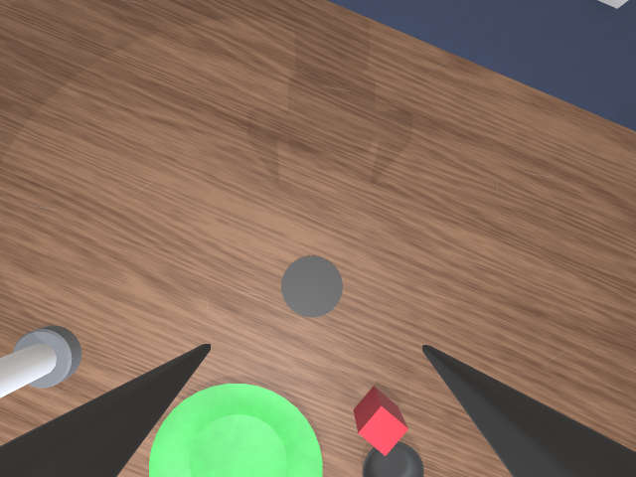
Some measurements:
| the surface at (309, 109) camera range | 420 mm. |
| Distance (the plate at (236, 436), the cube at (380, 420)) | 228 mm. |
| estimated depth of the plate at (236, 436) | 418 mm. |
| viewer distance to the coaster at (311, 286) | 417 mm. |
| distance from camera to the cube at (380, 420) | 372 mm. |
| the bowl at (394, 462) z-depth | 419 mm. |
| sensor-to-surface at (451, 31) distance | 1238 mm. |
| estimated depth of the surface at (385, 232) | 421 mm. |
